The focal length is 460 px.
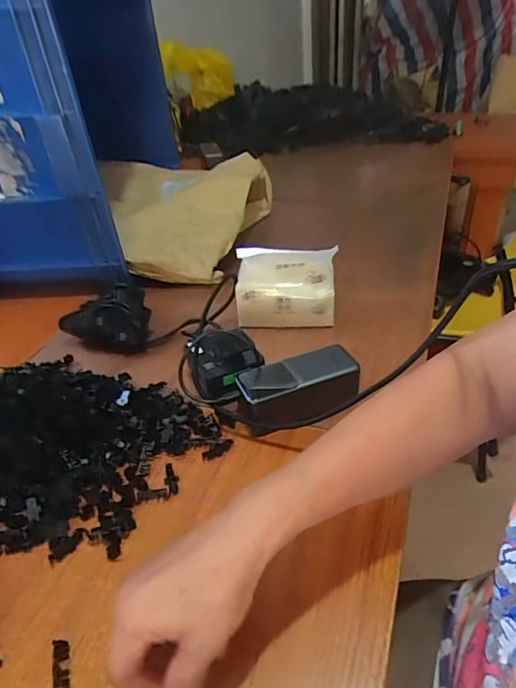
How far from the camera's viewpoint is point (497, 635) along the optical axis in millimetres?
248

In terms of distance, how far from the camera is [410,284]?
722 mm

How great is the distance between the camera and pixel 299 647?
0.310m

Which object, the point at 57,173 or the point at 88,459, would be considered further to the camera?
the point at 57,173

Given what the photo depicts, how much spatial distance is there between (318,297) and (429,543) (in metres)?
0.533

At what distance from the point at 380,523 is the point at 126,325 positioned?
39.6 cm

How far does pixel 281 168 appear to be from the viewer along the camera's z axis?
140.5 cm

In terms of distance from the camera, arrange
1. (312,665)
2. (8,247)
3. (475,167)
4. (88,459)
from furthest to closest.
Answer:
1. (475,167)
2. (8,247)
3. (88,459)
4. (312,665)

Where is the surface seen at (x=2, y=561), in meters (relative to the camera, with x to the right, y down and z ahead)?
(-0.217, 0.187, 0.399)

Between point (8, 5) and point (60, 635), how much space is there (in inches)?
25.93

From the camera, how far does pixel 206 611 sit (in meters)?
0.258

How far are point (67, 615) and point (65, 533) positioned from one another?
78mm

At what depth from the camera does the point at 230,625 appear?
0.260 meters

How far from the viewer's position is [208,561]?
0.267 meters

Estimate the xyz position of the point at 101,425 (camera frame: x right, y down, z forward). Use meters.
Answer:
(-0.159, 0.084, 0.483)

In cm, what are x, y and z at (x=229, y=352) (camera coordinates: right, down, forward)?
(-3.0, 1.1, 52.0)

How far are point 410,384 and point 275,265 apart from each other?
34.0 centimetres

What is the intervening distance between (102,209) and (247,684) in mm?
614

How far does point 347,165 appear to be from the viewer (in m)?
1.411

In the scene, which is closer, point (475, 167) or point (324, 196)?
point (324, 196)

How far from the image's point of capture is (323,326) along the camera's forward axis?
0.647 metres

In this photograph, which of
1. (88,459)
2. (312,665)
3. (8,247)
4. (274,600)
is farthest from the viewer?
(8,247)

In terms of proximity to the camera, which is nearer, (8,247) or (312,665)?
(312,665)
